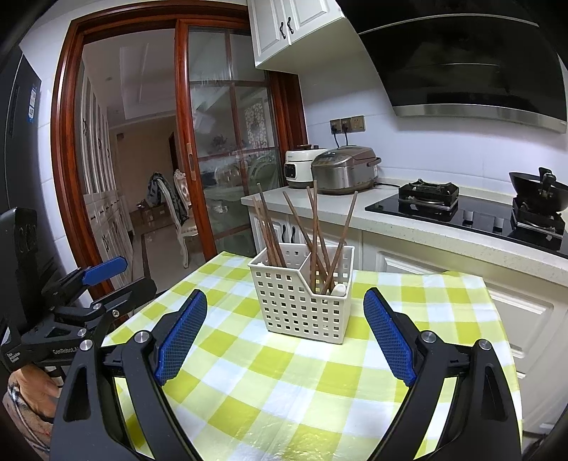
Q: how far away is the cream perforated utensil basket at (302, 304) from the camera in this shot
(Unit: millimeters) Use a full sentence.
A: The estimated depth of the cream perforated utensil basket at (302, 304) from the camera is 318 mm.
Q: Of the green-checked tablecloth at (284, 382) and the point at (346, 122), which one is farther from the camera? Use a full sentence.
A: Comparing the point at (346, 122) with the green-checked tablecloth at (284, 382), the object at greater depth is the point at (346, 122).
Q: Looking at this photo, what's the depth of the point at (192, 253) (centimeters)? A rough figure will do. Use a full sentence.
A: In camera coordinates, the point at (192, 253) has a depth of 263 cm.
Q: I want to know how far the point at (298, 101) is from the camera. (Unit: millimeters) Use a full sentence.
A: Relative to the camera, the point at (298, 101) sits at a depth of 1372 mm.
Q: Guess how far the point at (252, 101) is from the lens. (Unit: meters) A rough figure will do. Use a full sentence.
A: The distance between the lens and the point at (252, 101) is 1.31 m.
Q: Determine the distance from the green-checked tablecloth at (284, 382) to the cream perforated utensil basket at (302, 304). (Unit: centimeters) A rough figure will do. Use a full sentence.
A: The Euclidean distance from the green-checked tablecloth at (284, 382) to the cream perforated utensil basket at (302, 304) measures 13 cm.
